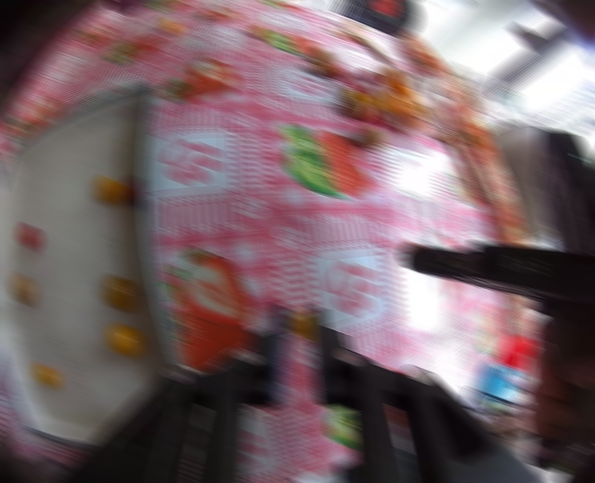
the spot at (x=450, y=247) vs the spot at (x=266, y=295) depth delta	3 inches
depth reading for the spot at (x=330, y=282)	7 inches
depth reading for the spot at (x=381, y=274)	8 inches
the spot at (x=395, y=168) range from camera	10 inches
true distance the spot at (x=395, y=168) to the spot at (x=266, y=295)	8 inches
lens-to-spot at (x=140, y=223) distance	6 inches
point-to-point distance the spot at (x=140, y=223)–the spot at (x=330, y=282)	6 inches
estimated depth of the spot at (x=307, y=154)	8 inches
